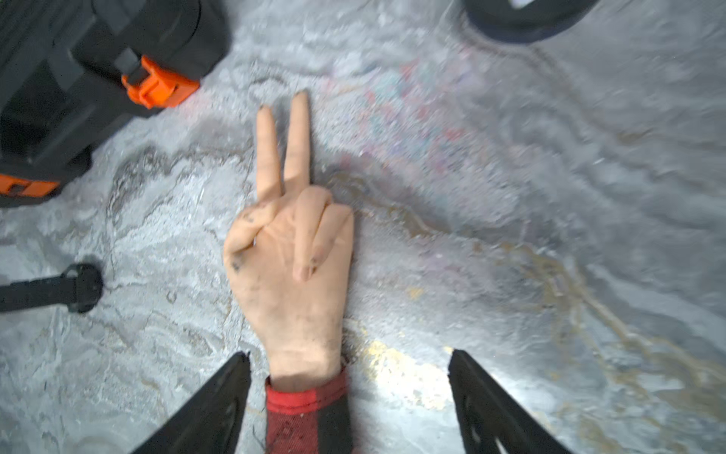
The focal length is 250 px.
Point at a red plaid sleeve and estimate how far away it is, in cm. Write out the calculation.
Pixel: (308, 417)
Endpoints: (267, 418), (348, 411)
Span in the image = sqrt((348 - 267)^2 + (418 - 411)^2) = 81 px
Real span ≈ 5.0 cm
Depth = focal length * real span / span in the image = 250 * 5.0 / 81 = 15.4 cm
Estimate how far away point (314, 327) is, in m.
0.162
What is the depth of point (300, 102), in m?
0.201
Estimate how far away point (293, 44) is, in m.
0.214
